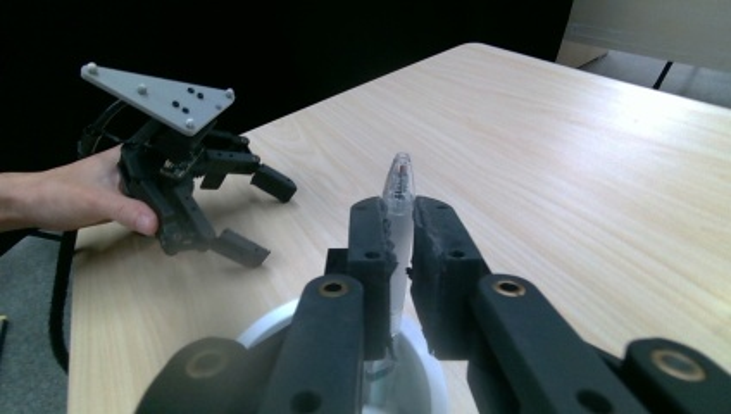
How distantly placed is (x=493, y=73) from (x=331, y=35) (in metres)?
0.49

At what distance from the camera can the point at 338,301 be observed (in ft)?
0.22

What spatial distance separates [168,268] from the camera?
326 mm

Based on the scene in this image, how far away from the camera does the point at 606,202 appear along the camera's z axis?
297 millimetres

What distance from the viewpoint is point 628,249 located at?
261 millimetres

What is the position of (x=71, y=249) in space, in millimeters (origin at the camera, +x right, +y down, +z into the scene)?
(-286, 40, 362)

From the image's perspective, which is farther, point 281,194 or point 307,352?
point 281,194

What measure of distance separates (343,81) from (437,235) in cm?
92.0

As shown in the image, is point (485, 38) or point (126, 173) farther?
point (485, 38)

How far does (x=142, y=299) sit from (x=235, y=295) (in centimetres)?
8.3

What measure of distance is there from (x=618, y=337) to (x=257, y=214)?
0.977 ft

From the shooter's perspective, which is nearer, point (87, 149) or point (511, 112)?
point (87, 149)

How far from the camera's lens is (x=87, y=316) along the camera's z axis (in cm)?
30.0

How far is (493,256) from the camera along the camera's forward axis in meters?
0.28

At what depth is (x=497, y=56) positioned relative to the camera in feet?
1.81

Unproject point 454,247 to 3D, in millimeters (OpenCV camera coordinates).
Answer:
(19, 8, 80)

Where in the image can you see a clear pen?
(399, 187)

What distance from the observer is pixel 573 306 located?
236 mm
